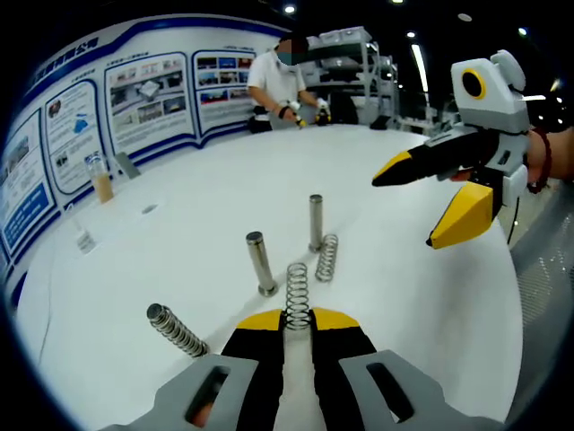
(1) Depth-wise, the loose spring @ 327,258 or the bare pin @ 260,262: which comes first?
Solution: The bare pin.
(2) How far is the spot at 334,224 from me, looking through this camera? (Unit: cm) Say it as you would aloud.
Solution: Twenty-three centimetres.
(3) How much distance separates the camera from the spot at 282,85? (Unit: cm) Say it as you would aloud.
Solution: One hundred fourteen centimetres.
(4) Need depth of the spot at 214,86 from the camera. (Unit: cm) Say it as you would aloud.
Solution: One hundred seventy-two centimetres.
